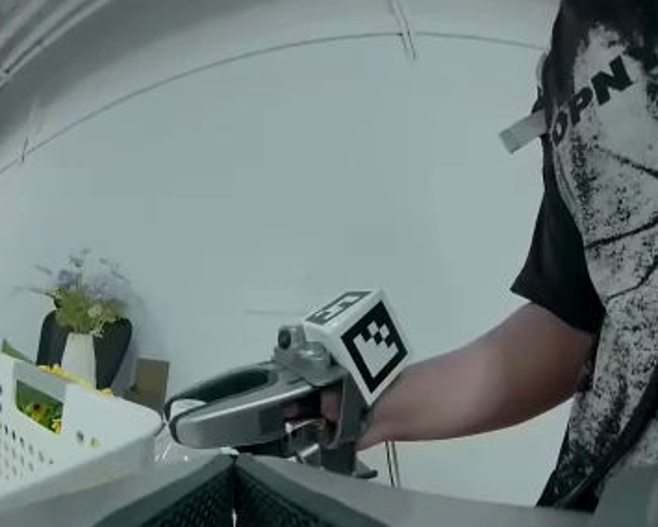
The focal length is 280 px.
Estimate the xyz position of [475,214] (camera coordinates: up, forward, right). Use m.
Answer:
(0.154, 0.878, 0.445)

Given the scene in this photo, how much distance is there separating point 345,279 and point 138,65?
1.646 meters

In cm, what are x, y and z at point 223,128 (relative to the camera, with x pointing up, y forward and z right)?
(55.4, 104.5, -38.6)

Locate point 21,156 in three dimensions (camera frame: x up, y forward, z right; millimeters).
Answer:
(996, 1299, -2213)

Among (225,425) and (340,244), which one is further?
(340,244)

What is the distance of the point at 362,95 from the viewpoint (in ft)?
3.292

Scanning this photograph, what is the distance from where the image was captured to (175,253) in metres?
0.949

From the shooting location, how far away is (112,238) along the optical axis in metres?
1.005

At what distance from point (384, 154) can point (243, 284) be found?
62.5cm

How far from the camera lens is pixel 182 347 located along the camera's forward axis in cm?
86.6

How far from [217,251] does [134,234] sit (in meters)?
0.429

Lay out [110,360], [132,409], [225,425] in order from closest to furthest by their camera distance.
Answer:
[132,409], [225,425], [110,360]

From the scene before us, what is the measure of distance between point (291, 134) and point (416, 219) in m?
0.513

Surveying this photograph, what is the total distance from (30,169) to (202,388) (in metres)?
2.317

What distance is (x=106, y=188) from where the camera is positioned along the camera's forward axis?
107.0cm

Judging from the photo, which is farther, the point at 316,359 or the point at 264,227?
the point at 264,227

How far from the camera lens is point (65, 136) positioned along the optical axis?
1.223 meters

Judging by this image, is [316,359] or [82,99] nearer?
[316,359]

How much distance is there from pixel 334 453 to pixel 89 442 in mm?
186

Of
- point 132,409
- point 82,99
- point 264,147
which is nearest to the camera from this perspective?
point 132,409

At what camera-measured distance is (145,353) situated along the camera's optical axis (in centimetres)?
87.1

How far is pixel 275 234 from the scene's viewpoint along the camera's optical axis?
923mm

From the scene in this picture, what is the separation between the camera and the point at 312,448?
20.0 cm
